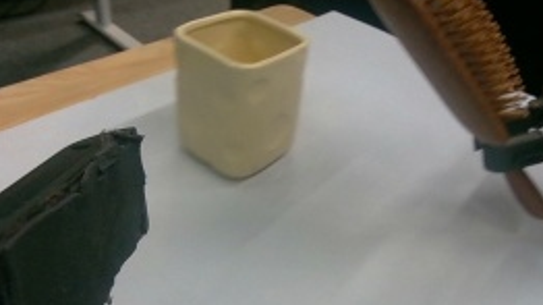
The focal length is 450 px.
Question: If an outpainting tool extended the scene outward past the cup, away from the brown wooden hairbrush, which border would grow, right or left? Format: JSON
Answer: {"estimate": "left"}

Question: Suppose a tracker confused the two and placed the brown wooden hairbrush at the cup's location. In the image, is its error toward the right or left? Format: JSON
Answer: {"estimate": "left"}

